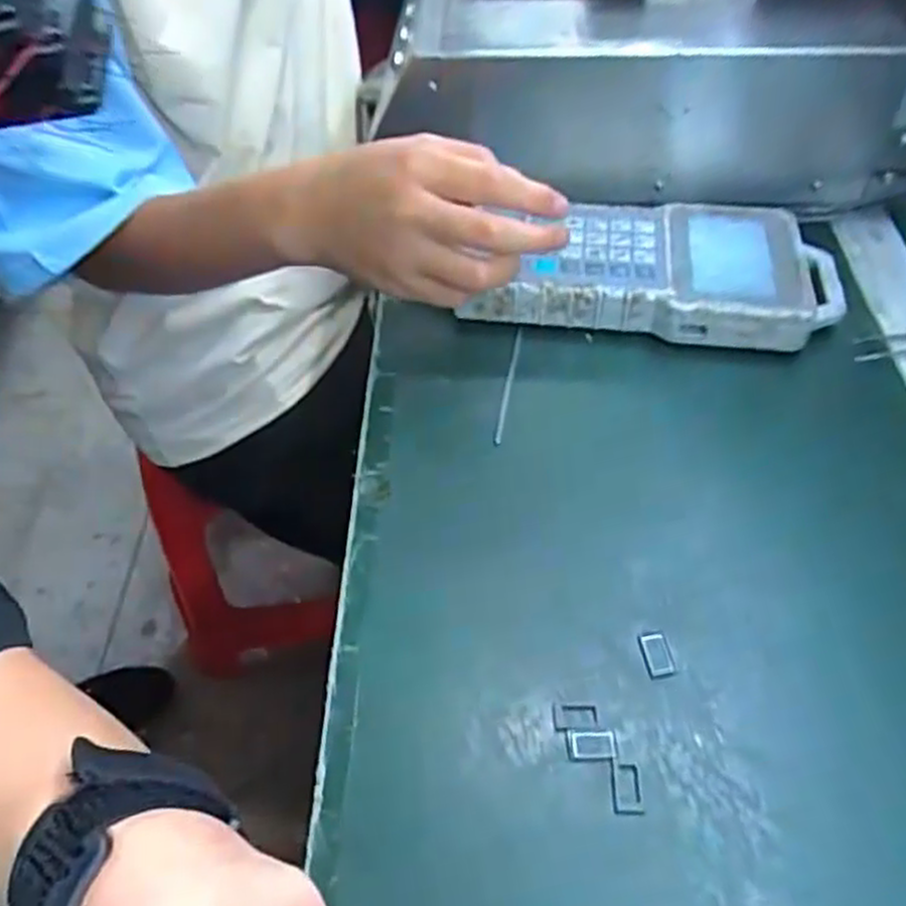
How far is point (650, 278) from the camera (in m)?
0.467
